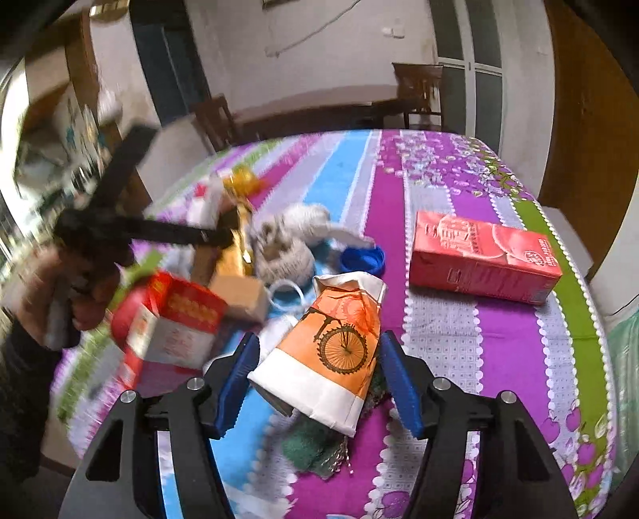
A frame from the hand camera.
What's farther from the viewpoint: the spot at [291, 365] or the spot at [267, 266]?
the spot at [267, 266]

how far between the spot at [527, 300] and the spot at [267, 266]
approx. 21 cm

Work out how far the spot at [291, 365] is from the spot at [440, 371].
approx. 10 cm

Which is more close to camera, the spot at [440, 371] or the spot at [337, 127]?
the spot at [440, 371]

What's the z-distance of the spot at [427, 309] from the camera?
approx. 17 cm

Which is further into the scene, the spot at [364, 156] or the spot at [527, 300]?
the spot at [364, 156]

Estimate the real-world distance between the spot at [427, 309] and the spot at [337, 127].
approx. 97 cm

